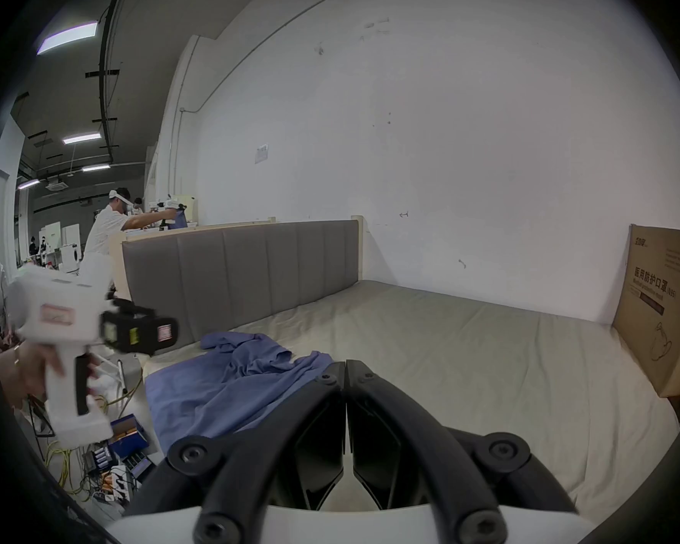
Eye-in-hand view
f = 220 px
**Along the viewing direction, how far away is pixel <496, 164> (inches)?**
approx. 29.5 in

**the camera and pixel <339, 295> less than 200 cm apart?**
yes

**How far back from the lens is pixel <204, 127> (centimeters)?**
approx. 268.4 cm

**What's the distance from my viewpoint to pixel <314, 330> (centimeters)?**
approx. 72.2 cm

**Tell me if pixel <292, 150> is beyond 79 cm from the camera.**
yes

